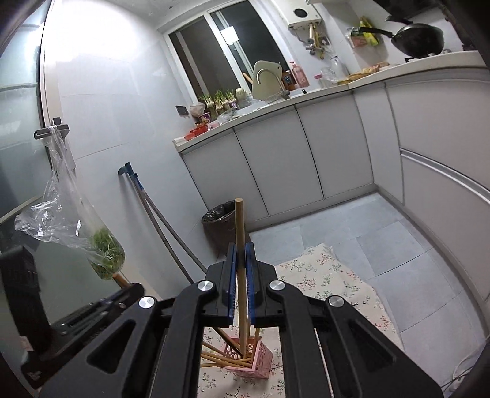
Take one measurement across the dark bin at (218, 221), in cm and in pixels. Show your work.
Real span ≈ 30.4 cm
Edge pixels: (217, 206), (219, 250)
Apparent span = sqrt((219 - 217)^2 + (250 - 206)^2) = 44 px
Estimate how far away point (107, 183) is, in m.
0.607
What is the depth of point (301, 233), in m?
1.152
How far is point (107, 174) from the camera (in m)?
0.615
